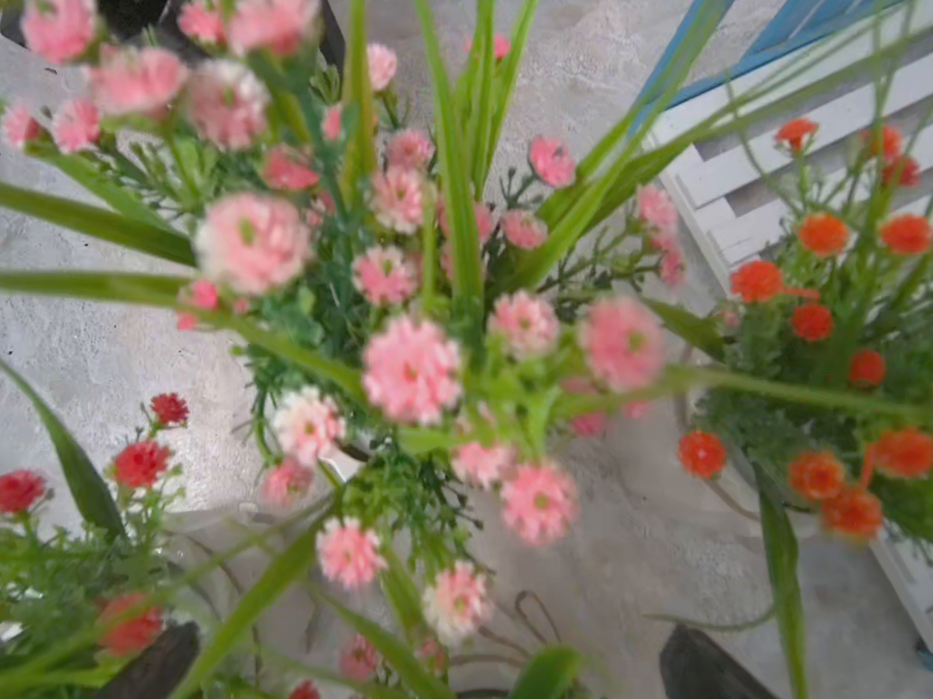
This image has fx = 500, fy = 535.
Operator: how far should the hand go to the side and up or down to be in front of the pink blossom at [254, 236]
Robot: Move 2 cm to the left and 8 cm up to align with the pink blossom at [254, 236].
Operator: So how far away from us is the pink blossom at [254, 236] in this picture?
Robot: The camera is 5 cm from the pink blossom at [254, 236].
